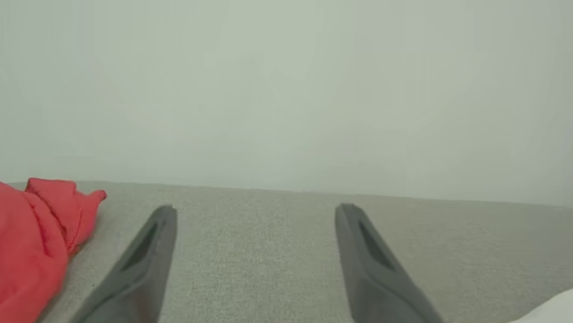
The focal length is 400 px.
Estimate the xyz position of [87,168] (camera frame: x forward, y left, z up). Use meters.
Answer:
(0.651, 0.340, -0.010)

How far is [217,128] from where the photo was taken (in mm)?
652

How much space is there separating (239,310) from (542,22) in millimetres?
644

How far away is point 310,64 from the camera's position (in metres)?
0.64

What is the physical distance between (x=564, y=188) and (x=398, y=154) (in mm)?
318

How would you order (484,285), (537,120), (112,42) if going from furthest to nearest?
(537,120) > (112,42) > (484,285)

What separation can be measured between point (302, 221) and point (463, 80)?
40.4 cm

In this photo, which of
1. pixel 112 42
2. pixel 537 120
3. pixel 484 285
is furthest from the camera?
pixel 537 120

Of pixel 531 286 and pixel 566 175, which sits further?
pixel 566 175

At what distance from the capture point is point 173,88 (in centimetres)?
62.6

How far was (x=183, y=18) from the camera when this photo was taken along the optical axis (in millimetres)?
597

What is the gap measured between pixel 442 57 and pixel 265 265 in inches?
18.76

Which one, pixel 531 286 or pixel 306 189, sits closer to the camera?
pixel 531 286

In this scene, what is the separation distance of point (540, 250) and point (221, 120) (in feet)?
1.51

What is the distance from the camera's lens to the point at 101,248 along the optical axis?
13.56 inches

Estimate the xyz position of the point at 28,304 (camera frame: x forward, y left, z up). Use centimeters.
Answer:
(24.5, 17.6, -9.7)

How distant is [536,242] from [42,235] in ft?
1.59

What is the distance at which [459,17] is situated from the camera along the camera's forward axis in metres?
0.64

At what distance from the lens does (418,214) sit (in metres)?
0.47

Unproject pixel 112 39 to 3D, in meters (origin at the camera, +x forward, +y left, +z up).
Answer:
(0.595, 0.262, 0.184)

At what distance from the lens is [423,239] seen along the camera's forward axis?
411mm

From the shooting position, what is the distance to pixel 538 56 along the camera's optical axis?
66.4 centimetres

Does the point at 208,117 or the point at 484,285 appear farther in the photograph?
the point at 208,117
